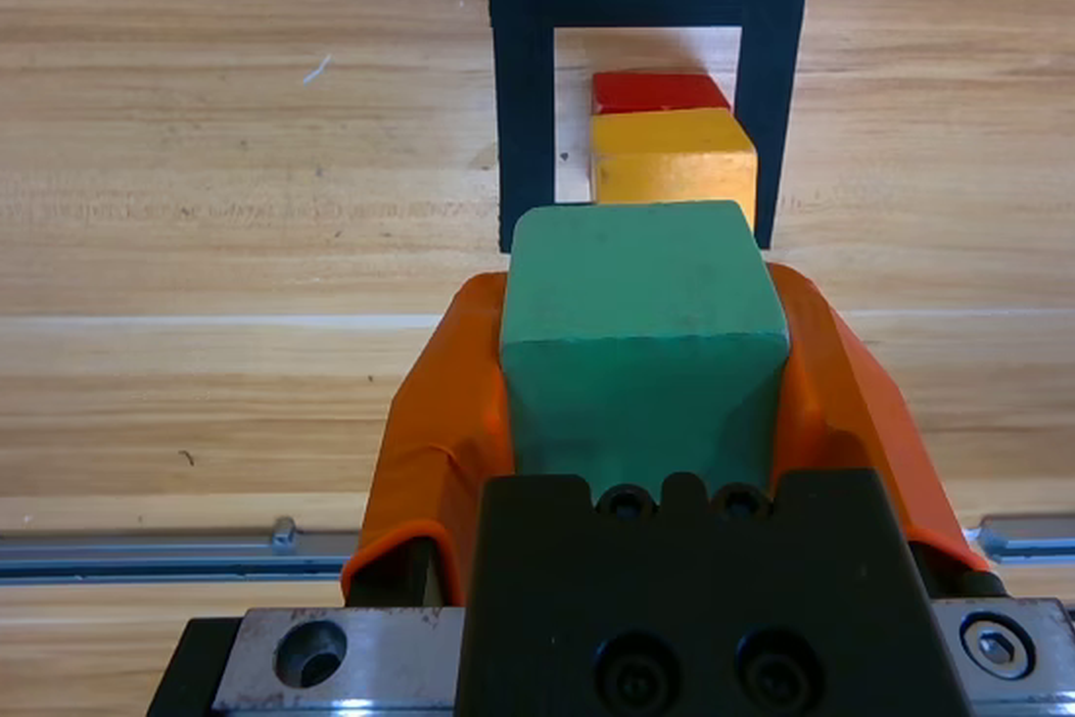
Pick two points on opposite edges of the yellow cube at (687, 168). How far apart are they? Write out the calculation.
Real span: about 4.1 cm
Opposite edges: (594, 168), (756, 168)
Apparent span = 756 - 594 = 162 px
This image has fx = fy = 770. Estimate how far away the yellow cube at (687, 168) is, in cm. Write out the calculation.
Distance from the camera = focal length * real span / apparent span = 770 * 4.1 / 162 = 19.5 cm
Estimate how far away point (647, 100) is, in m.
0.230
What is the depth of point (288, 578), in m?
0.342
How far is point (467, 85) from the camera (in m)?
0.261
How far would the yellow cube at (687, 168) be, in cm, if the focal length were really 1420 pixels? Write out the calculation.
Distance from the camera = focal length * real span / apparent span = 1420 * 4.1 / 162 = 35.9 cm
